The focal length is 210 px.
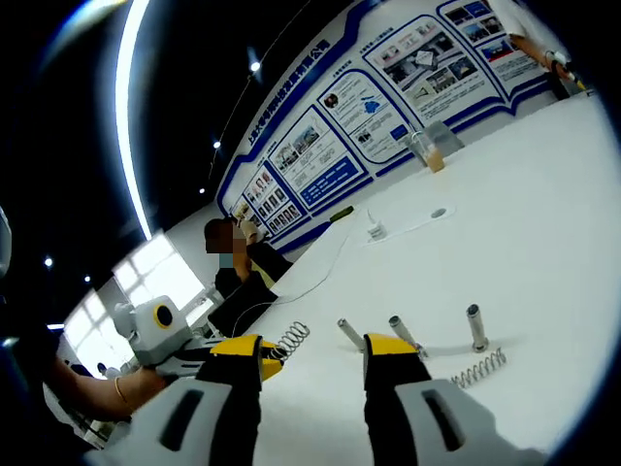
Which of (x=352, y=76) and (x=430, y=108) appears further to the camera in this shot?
(x=352, y=76)

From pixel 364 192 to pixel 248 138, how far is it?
2.04m

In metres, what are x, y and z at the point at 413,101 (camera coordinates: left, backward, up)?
(-0.967, -1.467, 1.345)

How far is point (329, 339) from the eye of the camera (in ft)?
1.00

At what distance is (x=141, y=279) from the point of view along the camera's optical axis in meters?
3.19

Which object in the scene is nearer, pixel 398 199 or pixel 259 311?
pixel 259 311

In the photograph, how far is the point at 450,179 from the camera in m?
0.52

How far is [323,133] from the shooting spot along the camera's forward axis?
88.33 inches

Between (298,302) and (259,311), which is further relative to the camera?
(259,311)

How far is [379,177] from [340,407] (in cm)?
236.2

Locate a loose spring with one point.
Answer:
[482, 367]

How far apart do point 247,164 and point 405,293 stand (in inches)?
140.38

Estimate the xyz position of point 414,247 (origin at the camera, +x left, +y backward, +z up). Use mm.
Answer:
(-200, -371, -14)

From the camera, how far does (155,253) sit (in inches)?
140.23

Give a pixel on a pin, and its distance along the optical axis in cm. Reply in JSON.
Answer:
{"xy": [475, 329], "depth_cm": 11.5}

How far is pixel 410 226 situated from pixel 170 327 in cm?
50.3

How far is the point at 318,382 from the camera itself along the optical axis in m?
0.23

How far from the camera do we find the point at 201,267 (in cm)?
417.2

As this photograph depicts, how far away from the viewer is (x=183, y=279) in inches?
151.32
